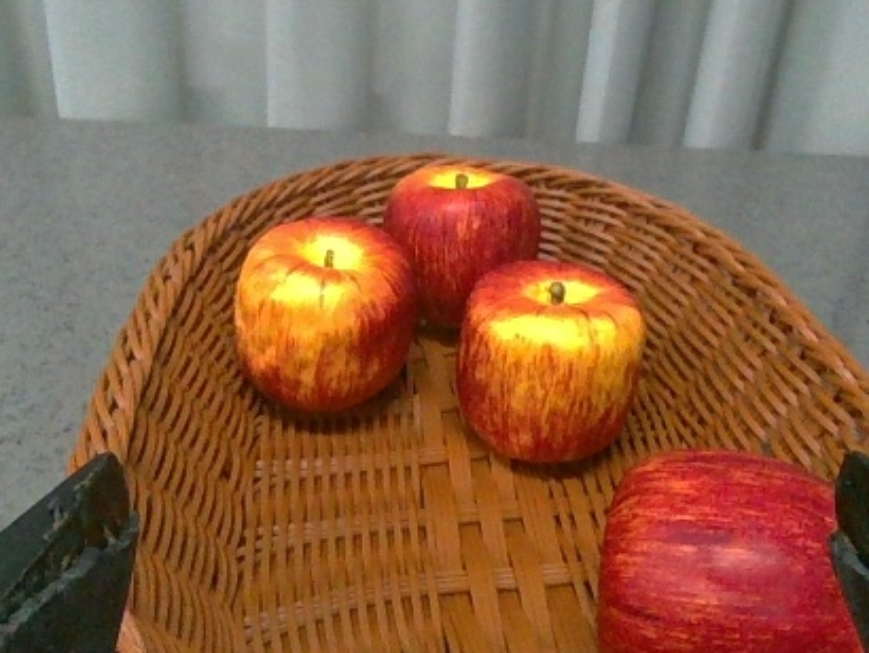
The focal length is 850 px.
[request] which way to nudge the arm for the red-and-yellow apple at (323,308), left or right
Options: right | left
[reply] left
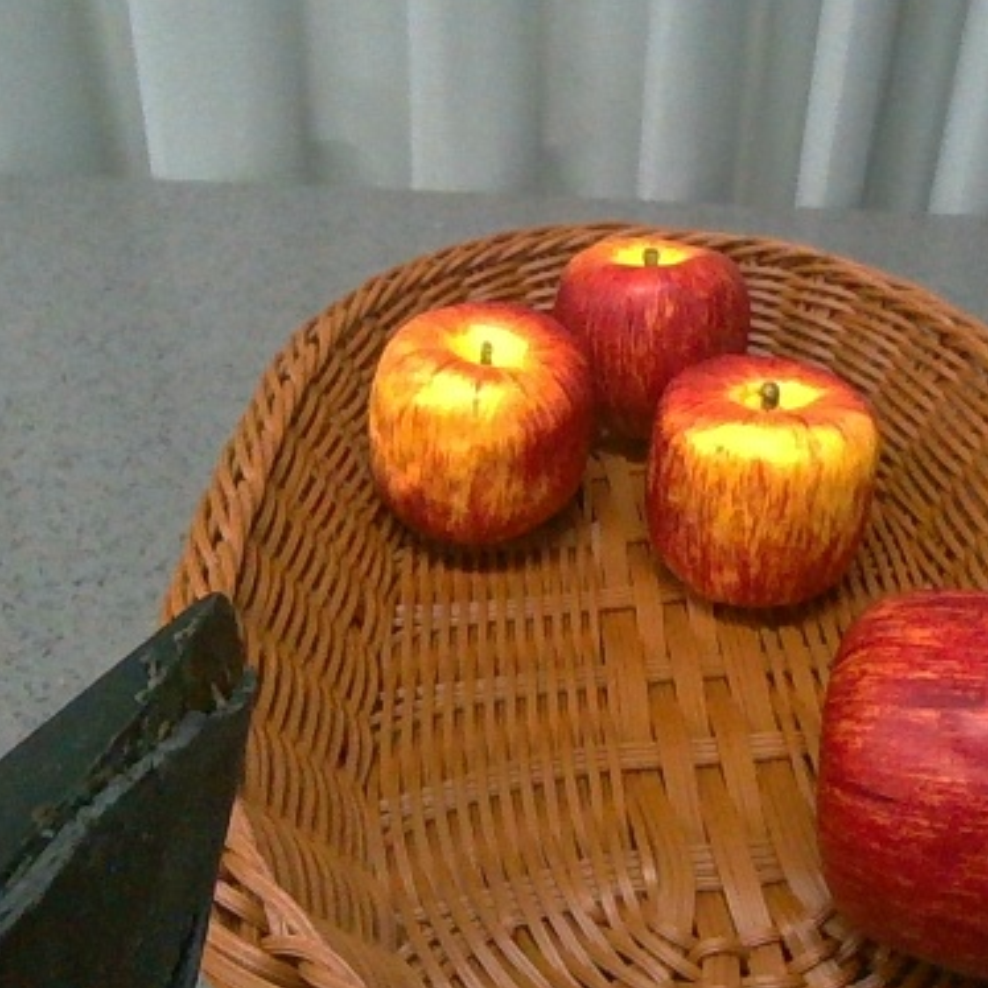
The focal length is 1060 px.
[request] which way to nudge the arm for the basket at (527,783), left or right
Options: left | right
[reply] left
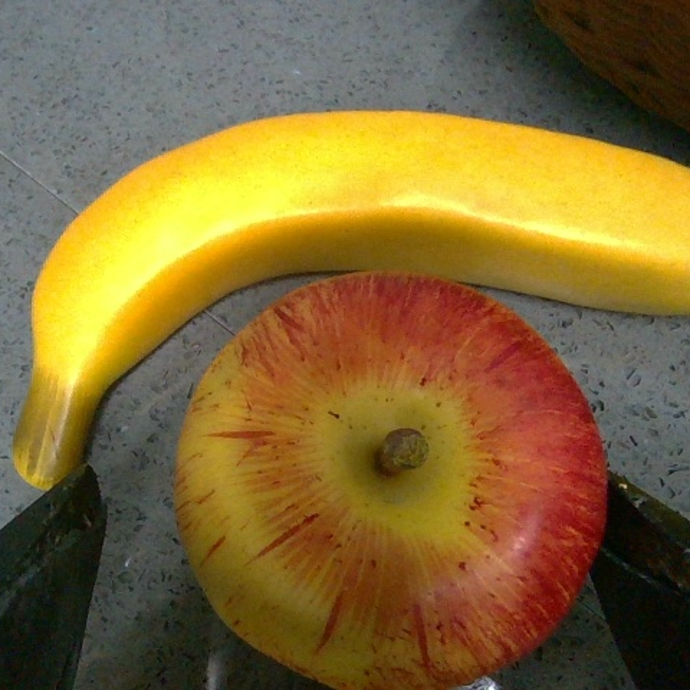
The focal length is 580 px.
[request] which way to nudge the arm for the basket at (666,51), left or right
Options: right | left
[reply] right
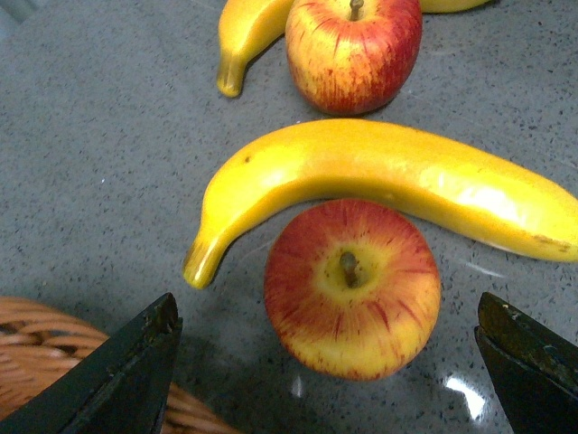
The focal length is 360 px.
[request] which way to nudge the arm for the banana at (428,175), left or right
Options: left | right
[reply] right
